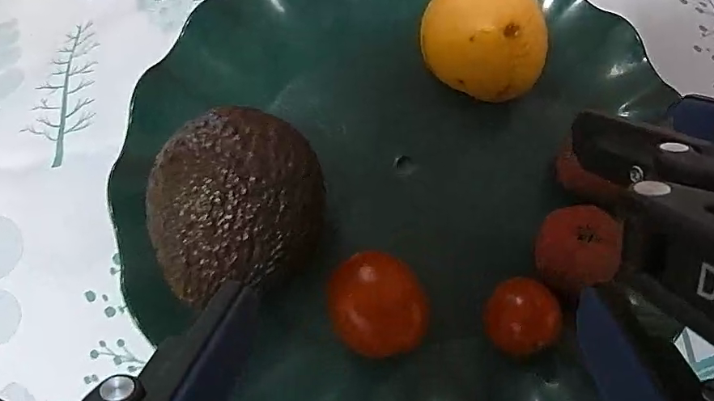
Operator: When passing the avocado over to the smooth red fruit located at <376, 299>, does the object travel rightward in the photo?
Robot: yes
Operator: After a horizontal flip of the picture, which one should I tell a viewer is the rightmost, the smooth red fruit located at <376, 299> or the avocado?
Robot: the avocado
